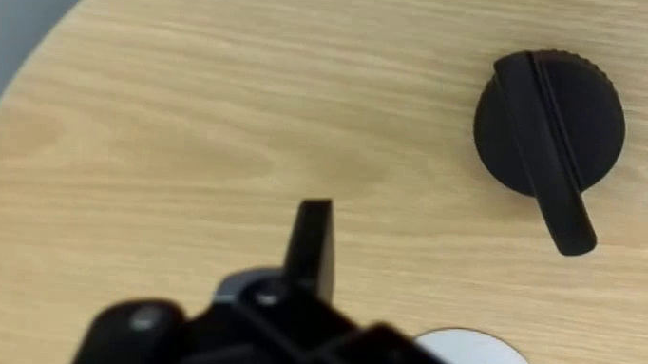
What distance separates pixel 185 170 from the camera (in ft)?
1.31

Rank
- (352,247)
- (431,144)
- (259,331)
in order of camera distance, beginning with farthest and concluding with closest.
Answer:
(352,247)
(431,144)
(259,331)

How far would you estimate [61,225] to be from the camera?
441 mm

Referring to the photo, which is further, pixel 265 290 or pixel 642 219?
pixel 642 219

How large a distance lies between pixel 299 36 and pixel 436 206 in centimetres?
11.2

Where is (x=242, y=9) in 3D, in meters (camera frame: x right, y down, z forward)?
(-0.040, -0.086, 0.349)

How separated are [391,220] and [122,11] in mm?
178

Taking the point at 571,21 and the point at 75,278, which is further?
the point at 75,278

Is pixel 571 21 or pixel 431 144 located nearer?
pixel 571 21

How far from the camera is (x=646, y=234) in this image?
33.4 cm

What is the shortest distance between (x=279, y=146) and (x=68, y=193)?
0.463 feet

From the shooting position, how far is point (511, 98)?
11.17 inches

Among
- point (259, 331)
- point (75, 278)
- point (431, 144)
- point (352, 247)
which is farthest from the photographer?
point (75, 278)

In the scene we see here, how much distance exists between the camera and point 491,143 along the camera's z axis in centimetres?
31.2

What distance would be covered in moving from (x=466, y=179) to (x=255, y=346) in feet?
0.83

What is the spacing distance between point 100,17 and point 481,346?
0.891 ft

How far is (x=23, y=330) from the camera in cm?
48.7

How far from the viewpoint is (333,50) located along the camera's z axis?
344 mm

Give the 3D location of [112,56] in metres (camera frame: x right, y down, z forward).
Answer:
(-0.113, -0.068, 0.384)

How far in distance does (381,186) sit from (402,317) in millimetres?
81

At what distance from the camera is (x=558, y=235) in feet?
0.96

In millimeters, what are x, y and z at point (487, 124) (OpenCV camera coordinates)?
(74, -26, 308)

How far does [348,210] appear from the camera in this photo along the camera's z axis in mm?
378
